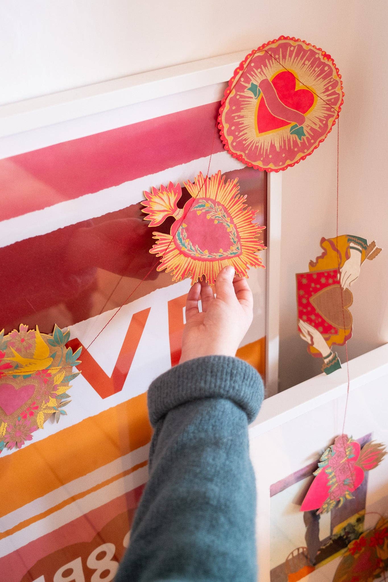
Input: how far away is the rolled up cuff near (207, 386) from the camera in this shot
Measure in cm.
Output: 69.4 cm
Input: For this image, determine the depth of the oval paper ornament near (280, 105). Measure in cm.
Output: 85.6 cm
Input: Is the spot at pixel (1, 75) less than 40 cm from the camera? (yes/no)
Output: no
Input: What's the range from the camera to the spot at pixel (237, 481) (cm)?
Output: 63.5 cm
